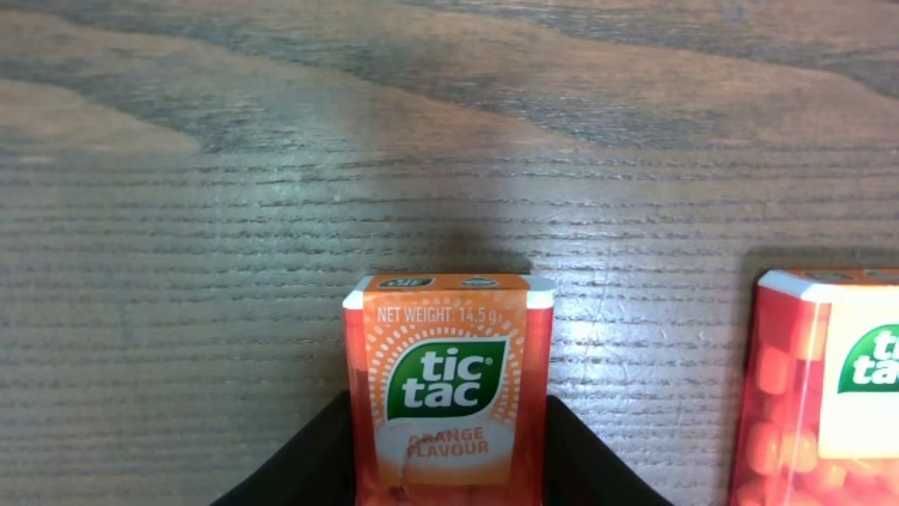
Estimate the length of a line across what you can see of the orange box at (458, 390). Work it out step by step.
Real span ≈ 3.5 cm
Edge pixels: (351, 390), (545, 390)
Apparent span = 545 − 351 = 194 px
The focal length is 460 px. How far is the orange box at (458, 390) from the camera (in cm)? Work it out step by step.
Distance from the camera = focal length × real span / apparent span = 460 × 3.5 / 194 = 8.3 cm
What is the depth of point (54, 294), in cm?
9.4
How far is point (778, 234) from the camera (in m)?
0.098
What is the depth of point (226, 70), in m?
0.089
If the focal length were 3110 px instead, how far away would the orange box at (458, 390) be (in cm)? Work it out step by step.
Distance from the camera = focal length × real span / apparent span = 3110 × 3.5 / 194 = 56.1 cm
